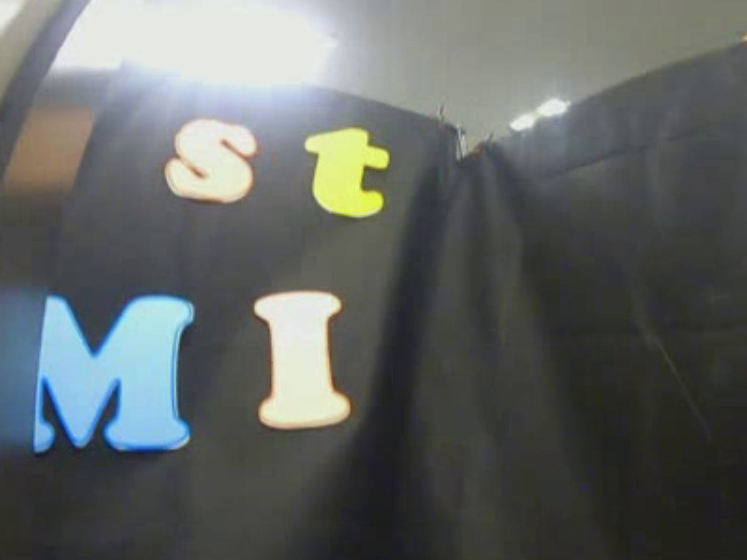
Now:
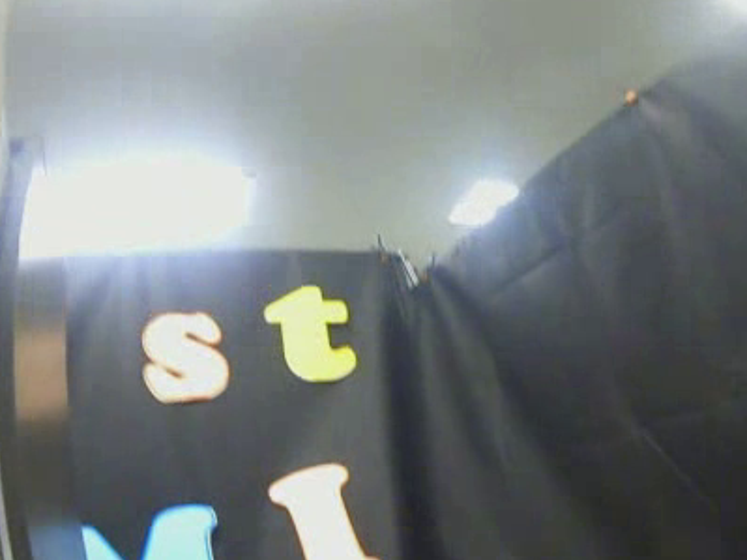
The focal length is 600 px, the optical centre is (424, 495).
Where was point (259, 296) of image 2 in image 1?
[305, 126]
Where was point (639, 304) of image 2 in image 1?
[694, 214]
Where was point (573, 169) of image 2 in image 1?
[665, 85]
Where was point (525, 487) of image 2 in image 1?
[514, 364]
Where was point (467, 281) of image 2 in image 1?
[519, 162]
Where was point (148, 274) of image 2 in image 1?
[204, 83]
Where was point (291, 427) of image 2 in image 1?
[296, 251]
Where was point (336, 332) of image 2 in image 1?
[371, 175]
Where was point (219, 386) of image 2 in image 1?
[238, 195]
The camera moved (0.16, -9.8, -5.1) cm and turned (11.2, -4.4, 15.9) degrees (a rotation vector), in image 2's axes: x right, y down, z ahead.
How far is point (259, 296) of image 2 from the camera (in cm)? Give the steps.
Same point in image 1: (305, 126)
Lens distortion: too large to triangulate
Depth ≈ 151.3 cm
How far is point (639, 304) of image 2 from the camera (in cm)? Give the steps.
Same point in image 1: (694, 214)
Lens distortion: too large to triangulate
Depth ≈ 91.3 cm
